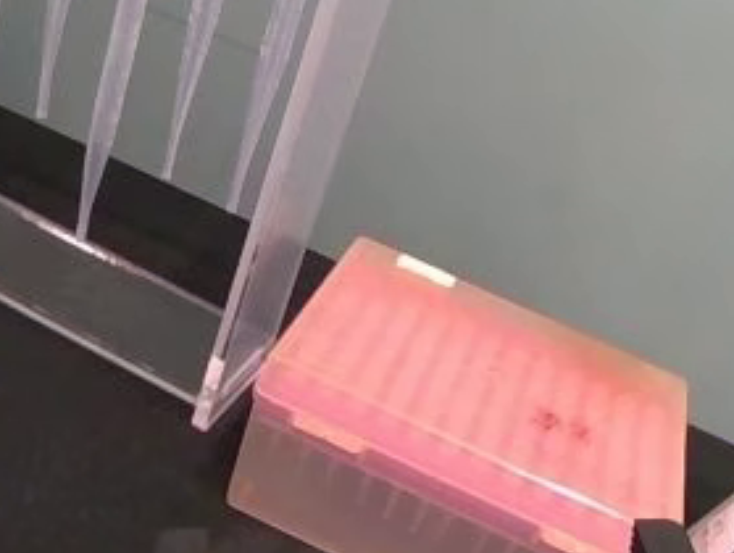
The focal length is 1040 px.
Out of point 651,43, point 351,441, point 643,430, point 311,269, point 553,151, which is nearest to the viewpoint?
point 351,441

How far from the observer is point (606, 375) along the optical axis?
1.011ft

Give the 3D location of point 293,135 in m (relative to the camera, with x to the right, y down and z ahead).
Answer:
(-0.020, -0.037, 0.273)

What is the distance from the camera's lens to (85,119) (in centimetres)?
79.1

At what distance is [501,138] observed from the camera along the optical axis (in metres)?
0.696

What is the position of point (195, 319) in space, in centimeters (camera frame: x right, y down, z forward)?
(-5.9, 1.5, 35.5)

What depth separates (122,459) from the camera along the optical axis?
0.296 m

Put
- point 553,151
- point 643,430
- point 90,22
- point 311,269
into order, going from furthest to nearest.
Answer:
point 90,22 > point 553,151 > point 311,269 > point 643,430

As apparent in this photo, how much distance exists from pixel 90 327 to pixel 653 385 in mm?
177

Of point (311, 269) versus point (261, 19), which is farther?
point (261, 19)

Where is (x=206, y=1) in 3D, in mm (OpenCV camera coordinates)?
(-44, -76, 280)

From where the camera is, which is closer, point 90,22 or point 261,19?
point 261,19

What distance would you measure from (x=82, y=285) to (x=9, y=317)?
0.029 m

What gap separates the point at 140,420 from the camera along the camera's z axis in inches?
12.25

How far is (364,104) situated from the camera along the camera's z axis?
2.336 feet

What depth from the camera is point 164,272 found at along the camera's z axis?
0.387 metres

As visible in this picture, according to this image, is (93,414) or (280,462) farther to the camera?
(93,414)

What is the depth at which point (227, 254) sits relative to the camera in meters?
0.411

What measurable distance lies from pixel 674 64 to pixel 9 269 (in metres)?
0.447

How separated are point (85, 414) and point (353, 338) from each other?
0.085 metres

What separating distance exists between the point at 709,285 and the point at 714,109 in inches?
4.80

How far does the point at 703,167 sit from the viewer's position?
2.171ft

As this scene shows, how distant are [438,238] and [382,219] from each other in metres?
0.042
